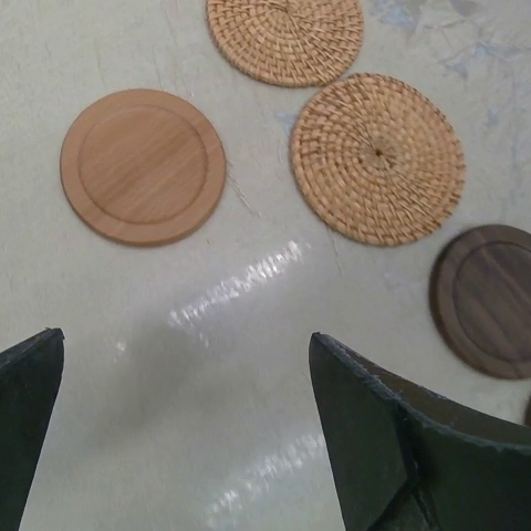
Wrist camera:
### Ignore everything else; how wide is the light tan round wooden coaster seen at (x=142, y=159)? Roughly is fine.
9 cm.

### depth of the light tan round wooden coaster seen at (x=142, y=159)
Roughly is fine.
24 cm.

